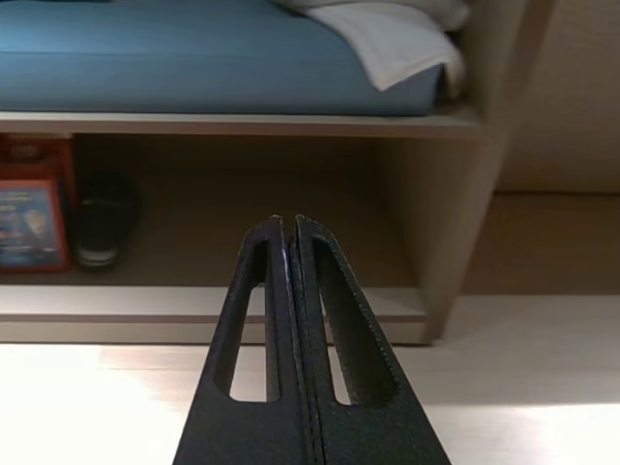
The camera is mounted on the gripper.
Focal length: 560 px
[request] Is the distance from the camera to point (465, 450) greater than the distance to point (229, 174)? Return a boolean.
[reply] false
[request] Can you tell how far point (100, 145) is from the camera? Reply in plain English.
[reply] Approximately 123.3 cm.
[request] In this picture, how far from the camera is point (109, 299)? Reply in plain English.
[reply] Roughly 94.4 cm from the viewpoint.
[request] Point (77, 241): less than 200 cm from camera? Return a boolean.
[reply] true
